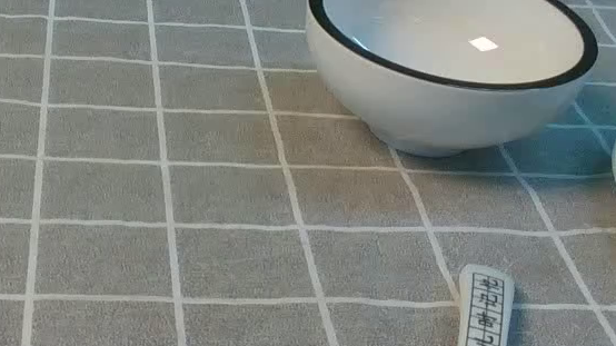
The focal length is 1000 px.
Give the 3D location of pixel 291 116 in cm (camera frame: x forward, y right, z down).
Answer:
(42.1, -0.7, -2.4)

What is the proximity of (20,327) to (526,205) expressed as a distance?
0.650 feet

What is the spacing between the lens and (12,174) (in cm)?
35.7

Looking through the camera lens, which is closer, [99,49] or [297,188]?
[297,188]

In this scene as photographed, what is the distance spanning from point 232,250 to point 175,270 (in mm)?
23

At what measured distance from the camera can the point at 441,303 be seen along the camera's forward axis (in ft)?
1.114

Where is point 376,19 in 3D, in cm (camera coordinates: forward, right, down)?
(42.9, 2.9, -6.5)

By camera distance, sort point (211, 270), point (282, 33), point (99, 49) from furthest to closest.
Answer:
point (282, 33) > point (99, 49) > point (211, 270)

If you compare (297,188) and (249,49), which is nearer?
(297,188)

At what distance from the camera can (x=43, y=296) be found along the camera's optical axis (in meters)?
0.308

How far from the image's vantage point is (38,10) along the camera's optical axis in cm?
46.2

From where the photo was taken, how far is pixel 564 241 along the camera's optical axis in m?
0.379

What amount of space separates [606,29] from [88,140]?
0.956ft

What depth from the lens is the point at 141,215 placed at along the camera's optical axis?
1.145 feet

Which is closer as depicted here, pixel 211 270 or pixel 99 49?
pixel 211 270

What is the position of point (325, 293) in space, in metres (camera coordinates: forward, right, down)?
(0.333, 0.006, 0.040)

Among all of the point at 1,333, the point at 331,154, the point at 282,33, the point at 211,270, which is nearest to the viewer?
the point at 1,333

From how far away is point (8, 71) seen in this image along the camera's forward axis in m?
0.413

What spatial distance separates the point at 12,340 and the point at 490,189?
19.6cm

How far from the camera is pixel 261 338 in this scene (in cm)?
31.0

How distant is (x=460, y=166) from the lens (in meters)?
0.411

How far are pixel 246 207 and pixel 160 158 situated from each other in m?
0.042

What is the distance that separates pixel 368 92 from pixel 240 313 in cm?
10.1
